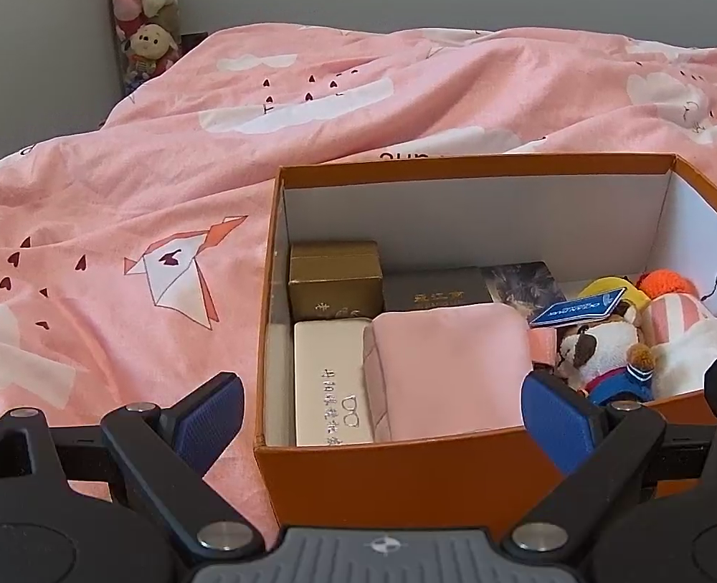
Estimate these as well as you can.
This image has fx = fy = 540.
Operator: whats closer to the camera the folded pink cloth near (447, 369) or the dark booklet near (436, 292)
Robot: the folded pink cloth
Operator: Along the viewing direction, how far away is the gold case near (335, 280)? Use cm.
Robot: 33.6 centimeters
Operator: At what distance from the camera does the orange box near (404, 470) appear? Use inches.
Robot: 7.1 inches
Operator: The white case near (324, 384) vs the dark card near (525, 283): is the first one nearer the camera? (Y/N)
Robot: Y
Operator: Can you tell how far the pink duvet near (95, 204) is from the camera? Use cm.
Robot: 46.2 centimeters
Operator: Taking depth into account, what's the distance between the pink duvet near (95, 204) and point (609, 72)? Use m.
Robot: 0.612 meters
